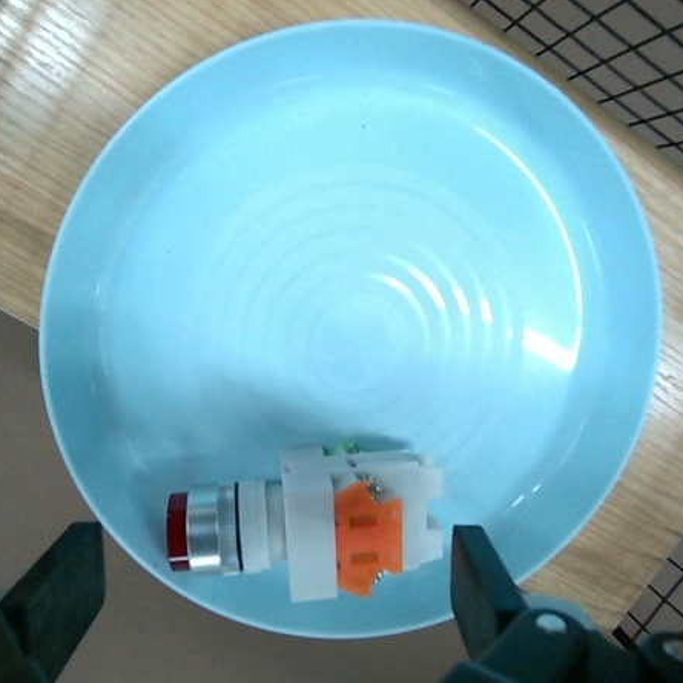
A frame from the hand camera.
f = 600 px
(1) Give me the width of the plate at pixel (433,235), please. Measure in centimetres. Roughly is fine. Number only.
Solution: 18
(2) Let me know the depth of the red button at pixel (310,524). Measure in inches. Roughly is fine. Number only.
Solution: 7
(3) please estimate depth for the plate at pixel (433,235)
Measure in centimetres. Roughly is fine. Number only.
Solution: 19
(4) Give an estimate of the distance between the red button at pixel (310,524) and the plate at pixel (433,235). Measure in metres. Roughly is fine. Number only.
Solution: 0.10
